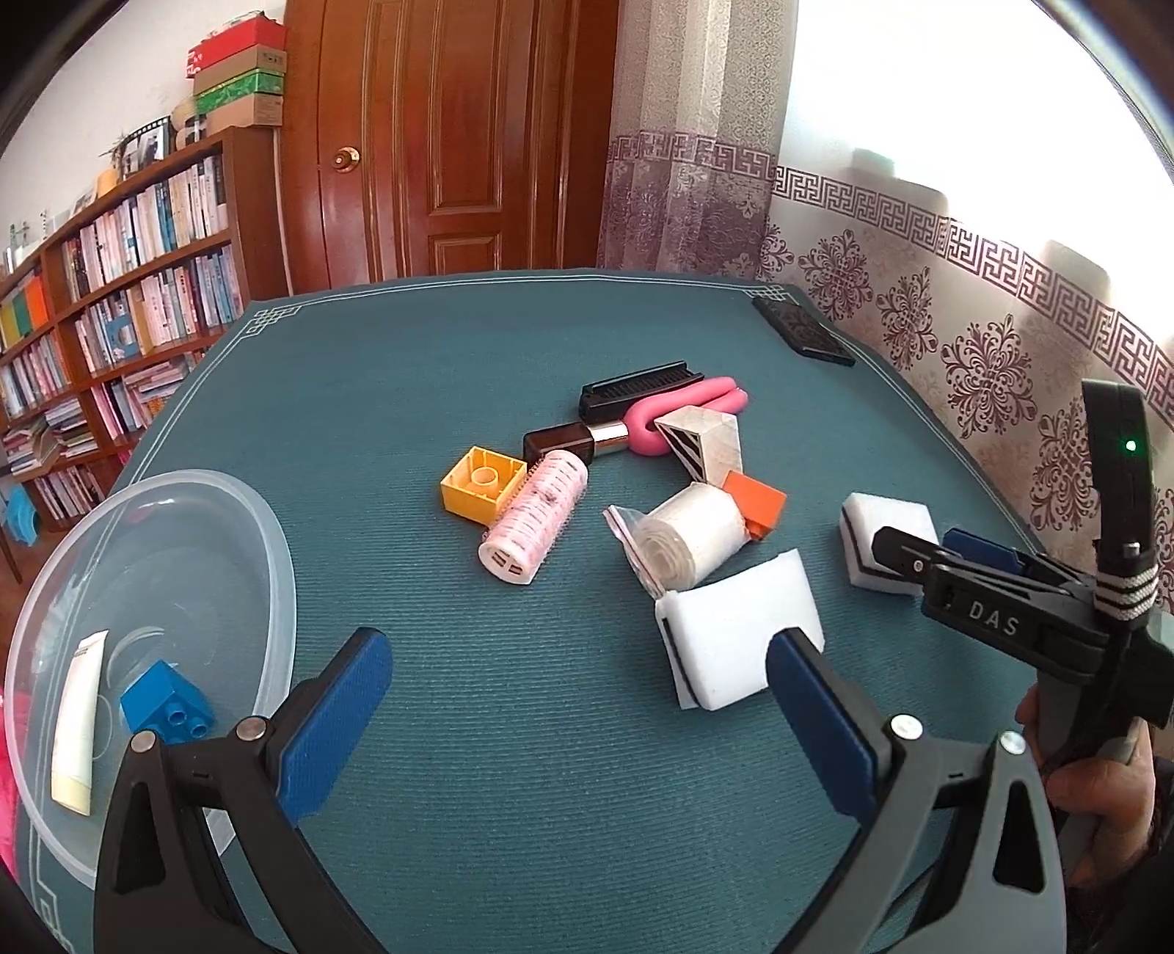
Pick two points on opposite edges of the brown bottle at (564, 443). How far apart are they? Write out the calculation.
True size: about 6.1 cm
Edges: (523, 445), (627, 441)
Size in the image = sqrt((627 - 523)^2 + (445 - 441)^2) = 104 px
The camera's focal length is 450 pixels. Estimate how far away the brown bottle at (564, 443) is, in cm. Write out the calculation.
Distance = focal length * true size / size in the image = 450 * 6.1 / 104 = 26.4 cm
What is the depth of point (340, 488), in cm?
23.3
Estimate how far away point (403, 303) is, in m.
0.430
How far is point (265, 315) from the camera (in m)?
0.428
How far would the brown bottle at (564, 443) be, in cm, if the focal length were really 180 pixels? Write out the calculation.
Distance = focal length * true size / size in the image = 180 * 6.1 / 104 = 10.6 cm
